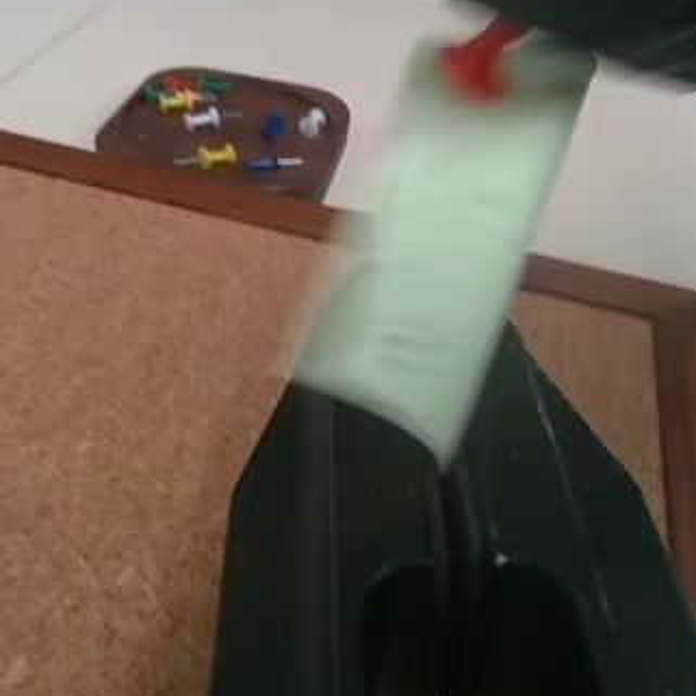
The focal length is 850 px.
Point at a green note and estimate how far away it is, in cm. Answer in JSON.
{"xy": [404, 339], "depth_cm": 7.1}
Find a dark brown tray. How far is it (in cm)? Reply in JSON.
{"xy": [139, 133], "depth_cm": 32.2}
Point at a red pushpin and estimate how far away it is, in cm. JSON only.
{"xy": [467, 63], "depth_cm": 7.8}
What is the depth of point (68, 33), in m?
0.411
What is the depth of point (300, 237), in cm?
27.4
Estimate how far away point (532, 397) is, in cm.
7.0
